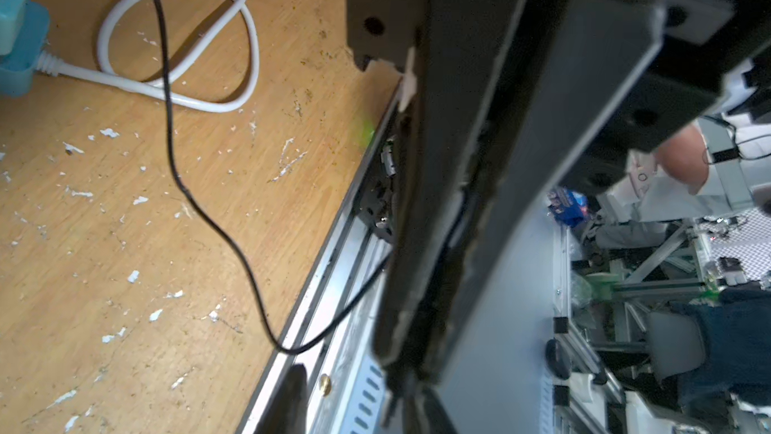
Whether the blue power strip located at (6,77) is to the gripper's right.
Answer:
nope
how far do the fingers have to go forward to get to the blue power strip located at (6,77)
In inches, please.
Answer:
around 6 inches
